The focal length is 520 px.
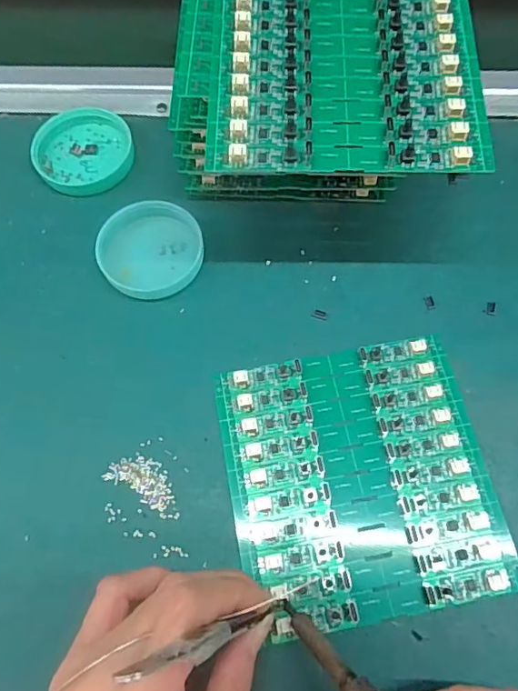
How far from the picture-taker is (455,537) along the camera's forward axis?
0.26 m

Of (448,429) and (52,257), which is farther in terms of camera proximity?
(52,257)

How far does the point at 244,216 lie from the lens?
1.144ft

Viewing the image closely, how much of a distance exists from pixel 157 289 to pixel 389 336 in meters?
0.14

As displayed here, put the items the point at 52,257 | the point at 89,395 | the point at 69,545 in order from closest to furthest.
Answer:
the point at 69,545 → the point at 89,395 → the point at 52,257

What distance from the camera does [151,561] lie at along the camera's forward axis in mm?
266

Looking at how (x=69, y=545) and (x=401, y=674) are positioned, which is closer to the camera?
(x=401, y=674)

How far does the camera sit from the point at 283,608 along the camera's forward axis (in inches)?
9.94

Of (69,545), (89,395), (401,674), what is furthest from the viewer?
(89,395)

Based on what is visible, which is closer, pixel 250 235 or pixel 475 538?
pixel 475 538

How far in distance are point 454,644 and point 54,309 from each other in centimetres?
28.2

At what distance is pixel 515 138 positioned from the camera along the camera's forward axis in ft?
1.19

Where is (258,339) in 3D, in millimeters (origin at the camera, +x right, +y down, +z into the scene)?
(0, -4, 311)

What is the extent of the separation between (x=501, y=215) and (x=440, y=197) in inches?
1.61

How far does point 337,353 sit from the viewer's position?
0.30 m

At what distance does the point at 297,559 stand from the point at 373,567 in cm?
3.8

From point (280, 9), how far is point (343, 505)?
0.26 m

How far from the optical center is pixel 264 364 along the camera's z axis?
30.4cm

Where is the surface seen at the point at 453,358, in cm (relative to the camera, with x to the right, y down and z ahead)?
(11.4, 0.8, 30.3)

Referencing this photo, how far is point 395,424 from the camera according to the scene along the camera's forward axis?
0.29m

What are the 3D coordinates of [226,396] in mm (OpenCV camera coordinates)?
(-18, 29, 297)

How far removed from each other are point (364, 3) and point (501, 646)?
13.08 inches

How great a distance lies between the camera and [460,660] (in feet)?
0.80
